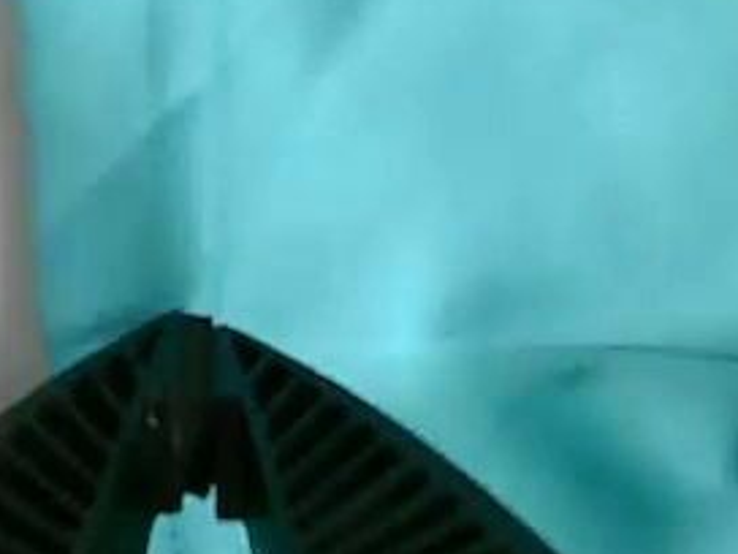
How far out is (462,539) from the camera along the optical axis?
0.322 ft

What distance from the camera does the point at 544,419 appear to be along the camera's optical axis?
15.2cm

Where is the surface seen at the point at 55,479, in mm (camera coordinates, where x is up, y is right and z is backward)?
(-17, -27, -106)

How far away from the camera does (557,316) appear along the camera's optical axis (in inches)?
5.80

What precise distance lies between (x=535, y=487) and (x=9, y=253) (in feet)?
0.228

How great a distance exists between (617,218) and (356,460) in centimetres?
5.2

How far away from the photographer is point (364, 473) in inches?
4.17

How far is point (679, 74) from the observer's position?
137 millimetres

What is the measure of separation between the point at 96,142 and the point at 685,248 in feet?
0.223

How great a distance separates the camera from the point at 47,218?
0.129 metres

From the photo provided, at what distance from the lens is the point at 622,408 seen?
0.152m

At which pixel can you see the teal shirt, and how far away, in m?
(571, 17), 0.132 m

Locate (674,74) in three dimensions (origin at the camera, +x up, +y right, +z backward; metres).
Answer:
(0.022, 0.033, -0.137)

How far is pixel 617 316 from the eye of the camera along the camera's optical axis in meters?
0.148

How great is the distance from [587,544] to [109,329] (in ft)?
0.211
